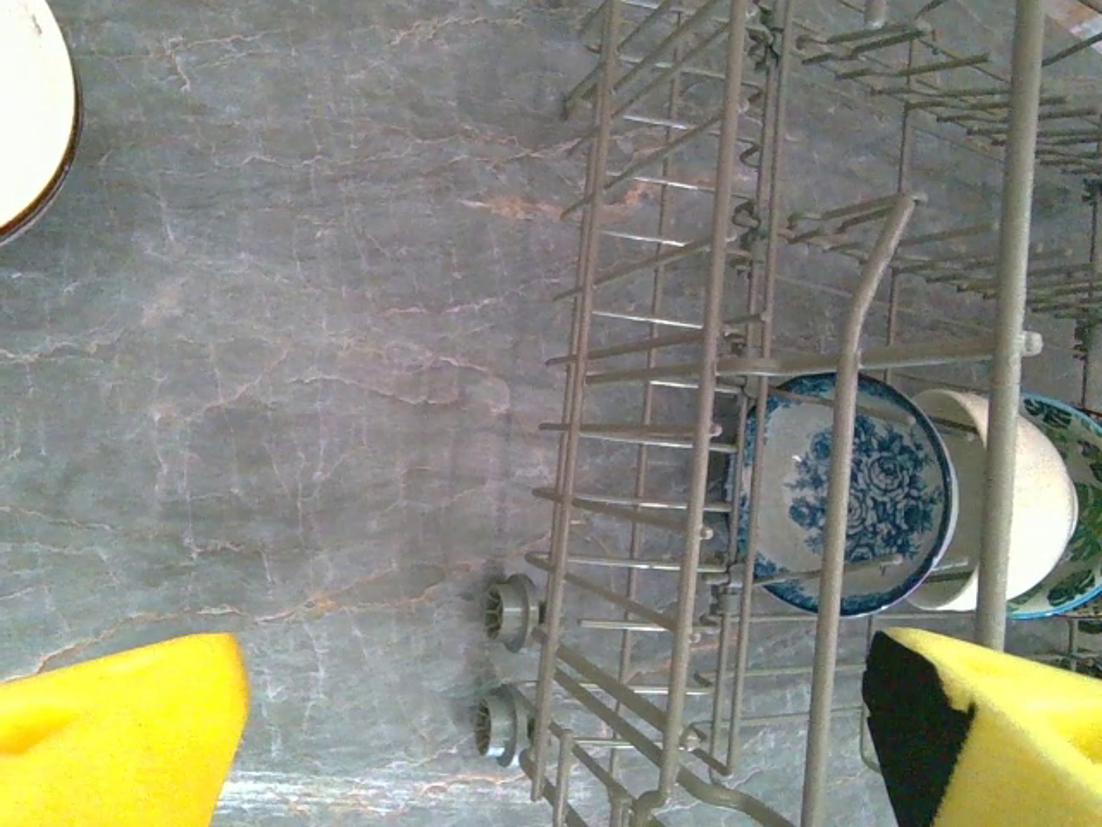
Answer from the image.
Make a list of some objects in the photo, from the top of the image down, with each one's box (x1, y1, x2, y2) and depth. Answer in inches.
1. grey metal dish rack: [477, 0, 1102, 827], 14.6 in
2. blue floral bowl: [737, 374, 959, 617], 12.6 in
3. white bowl: [909, 389, 1078, 612], 12.1 in
4. green floral plate: [1007, 395, 1102, 619], 13.3 in

